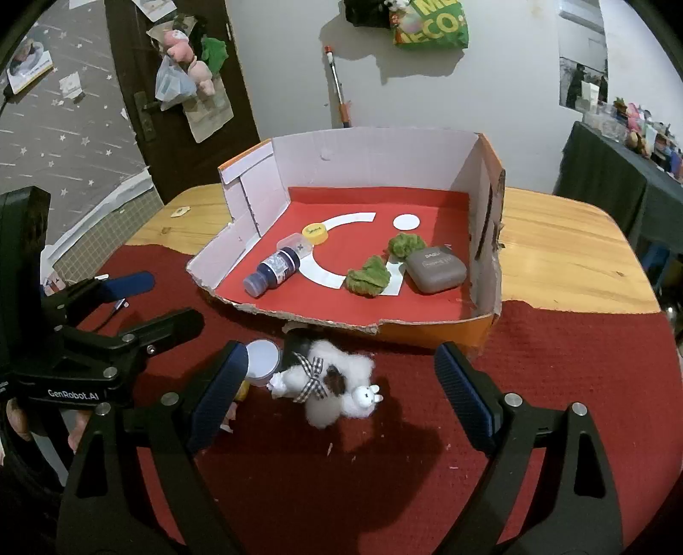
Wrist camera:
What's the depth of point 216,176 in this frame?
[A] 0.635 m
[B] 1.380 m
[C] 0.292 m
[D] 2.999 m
[B] 1.380 m
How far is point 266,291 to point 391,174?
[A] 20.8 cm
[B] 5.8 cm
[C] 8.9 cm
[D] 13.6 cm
[A] 20.8 cm
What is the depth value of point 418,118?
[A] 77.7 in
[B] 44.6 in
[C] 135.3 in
[B] 44.6 in
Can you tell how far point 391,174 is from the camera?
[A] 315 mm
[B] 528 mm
[A] 315 mm
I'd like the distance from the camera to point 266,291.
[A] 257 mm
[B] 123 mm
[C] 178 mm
[A] 257 mm
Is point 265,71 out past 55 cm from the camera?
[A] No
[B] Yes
[B] Yes
